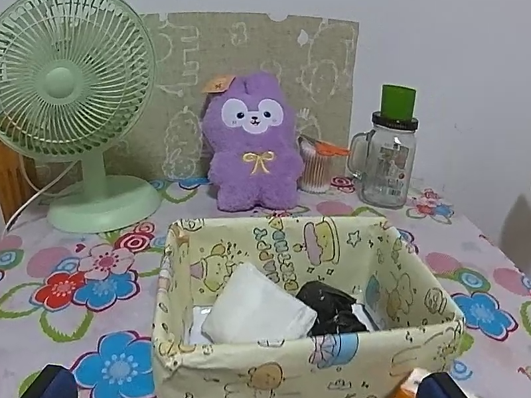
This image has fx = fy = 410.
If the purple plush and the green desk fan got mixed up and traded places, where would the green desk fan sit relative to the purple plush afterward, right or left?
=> right
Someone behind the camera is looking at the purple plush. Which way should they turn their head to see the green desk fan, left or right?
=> left
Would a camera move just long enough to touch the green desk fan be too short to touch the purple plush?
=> yes
